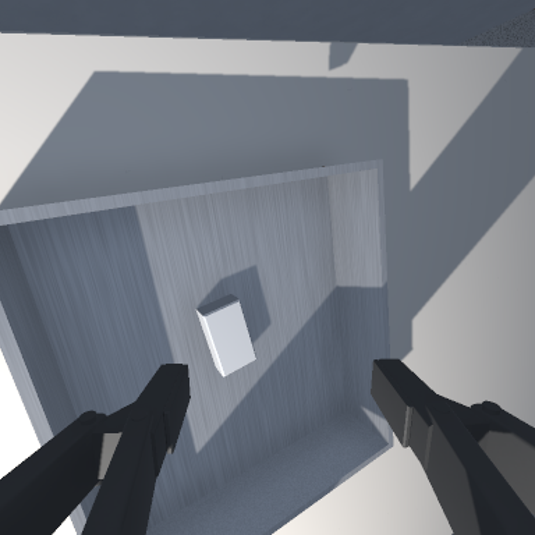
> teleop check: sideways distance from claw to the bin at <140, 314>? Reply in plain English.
From here, 10.3 cm left.
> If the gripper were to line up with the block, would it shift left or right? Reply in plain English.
For the block, it's left.
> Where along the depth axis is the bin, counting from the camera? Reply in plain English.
Around 24.3 cm.
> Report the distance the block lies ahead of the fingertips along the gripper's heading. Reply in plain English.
The block: 13.0 cm.
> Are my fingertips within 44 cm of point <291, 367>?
yes
